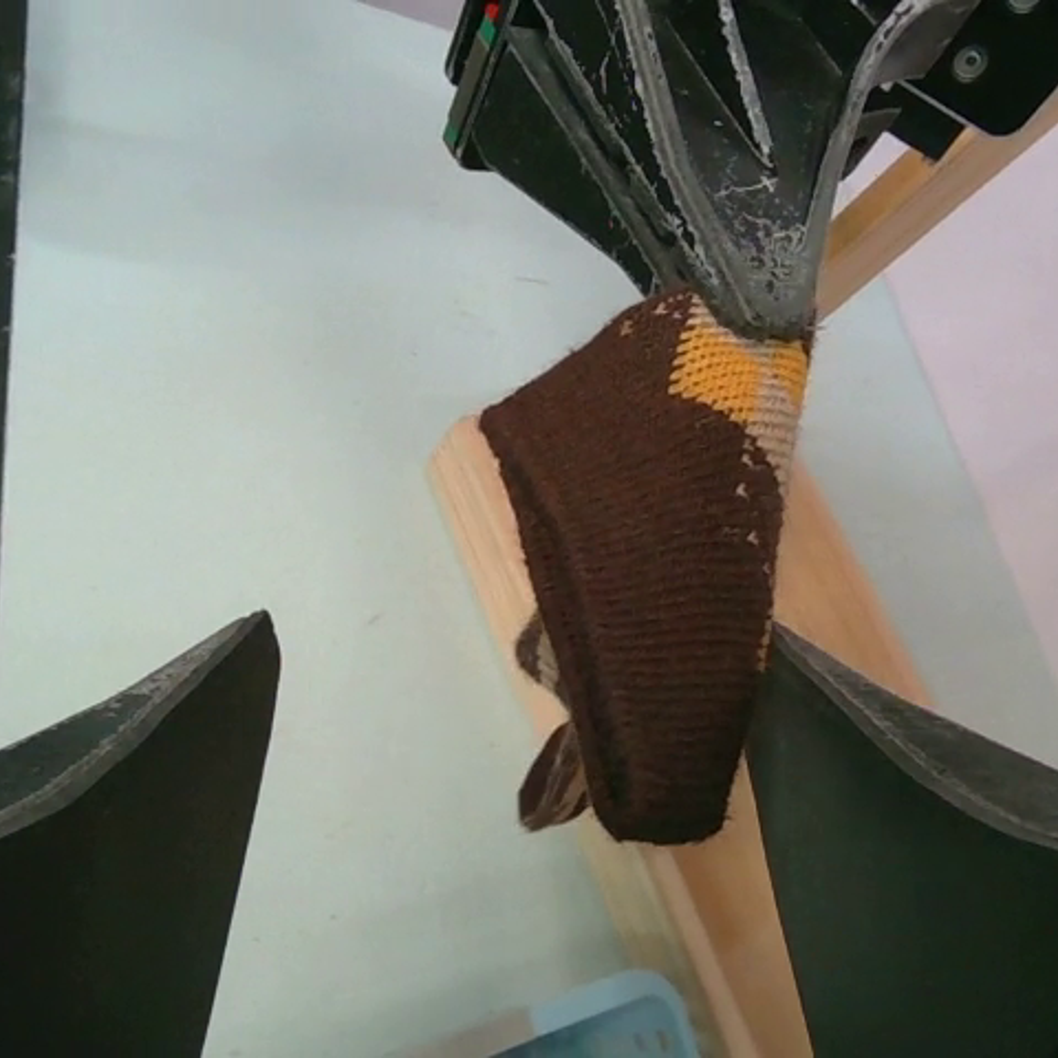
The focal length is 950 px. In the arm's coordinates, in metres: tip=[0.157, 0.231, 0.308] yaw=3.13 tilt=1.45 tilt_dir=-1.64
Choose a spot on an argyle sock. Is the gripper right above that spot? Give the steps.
Argyle sock: pixel (640, 439)
Where the gripper would land: (504, 637)
Error right in the image ≈ 0.000 m
Error up in the image ≈ 0.012 m
Image right, in the arm's axes = (cos(yaw), sin(yaw)) = (cos(3.13), sin(3.13)) = (-1.000, 0.012)
Image up, in the arm's axes = (-sin(yaw), cos(yaw)) = (-0.012, -1.000)
Move = error right · image right + error up · image up = 0.000 · (-1.000, 0.012) + 0.012 · (-0.012, -1.000) = (0.000, -0.012) m
New position = tip + move = (0.157, 0.231) + (0.000, -0.012) = (0.157, 0.219) m
Distance to move = √(0.000² + (-0.012)²) = 0.012 m
Lined up (within 0.02 m)? 0.012 < 0.02, so yes
